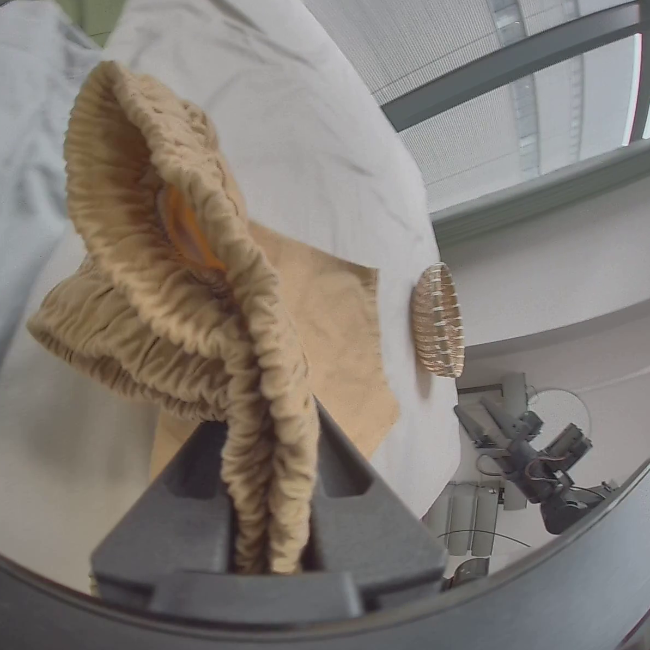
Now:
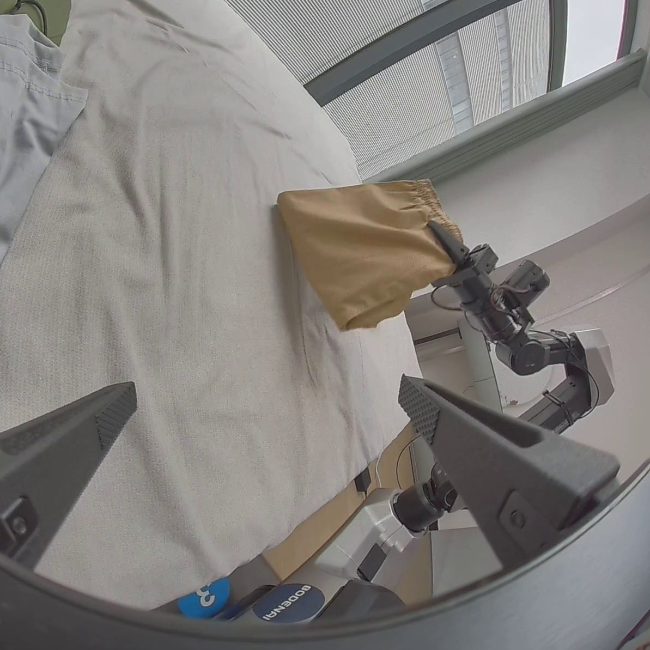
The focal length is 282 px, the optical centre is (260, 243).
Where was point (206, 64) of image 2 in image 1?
[289, 82]
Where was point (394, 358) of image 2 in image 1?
[439, 430]
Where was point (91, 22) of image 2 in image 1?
[153, 18]
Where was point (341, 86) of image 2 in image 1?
[416, 116]
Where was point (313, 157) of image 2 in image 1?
[390, 197]
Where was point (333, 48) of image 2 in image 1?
[415, 71]
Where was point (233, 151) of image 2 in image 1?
[314, 199]
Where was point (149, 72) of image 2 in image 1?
[222, 89]
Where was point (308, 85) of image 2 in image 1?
[383, 108]
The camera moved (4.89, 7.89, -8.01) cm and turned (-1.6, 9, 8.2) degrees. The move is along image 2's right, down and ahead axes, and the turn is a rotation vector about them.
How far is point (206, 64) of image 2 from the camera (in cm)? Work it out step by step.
In image 1: (289, 82)
Lens distortion: too large to triangulate
Depth by eye ~ 50.1 cm
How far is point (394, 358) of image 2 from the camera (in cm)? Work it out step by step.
In image 1: (439, 430)
Lens distortion: too large to triangulate
Depth by eye ~ 77.2 cm
